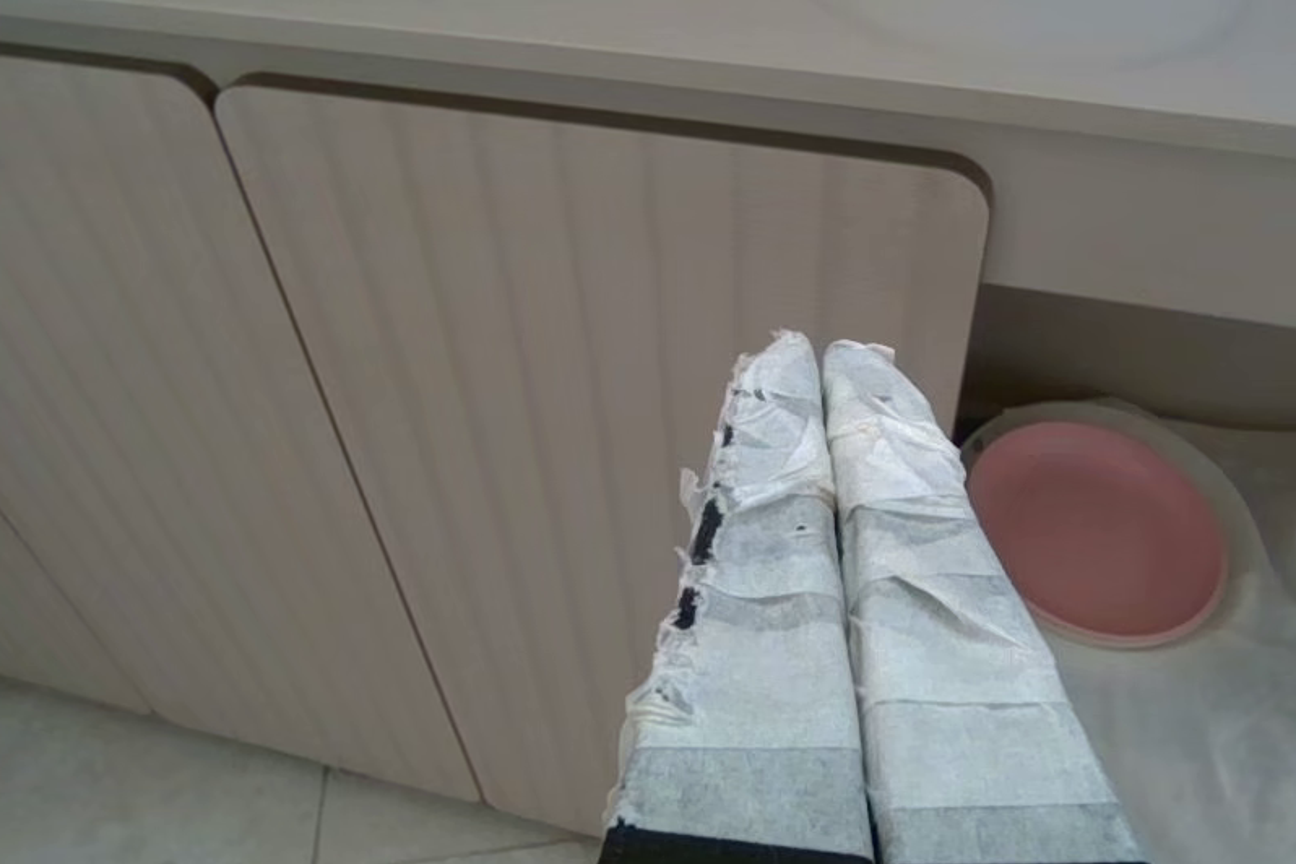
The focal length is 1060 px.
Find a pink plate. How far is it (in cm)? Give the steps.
Pixel: (1100, 523)
Edge pixels: (1043, 424), (1167, 641)
Size in pixels = √((1167 − 1043)² + (641 − 424)²) = 250 px
Physical size ≈ 20.0 cm
Distance = focal length × physical size / size in pixels = 1060 × 20.0 / 250 = 84.8 cm
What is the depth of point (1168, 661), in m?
0.75
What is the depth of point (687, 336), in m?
0.57
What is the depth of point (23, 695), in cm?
130.9
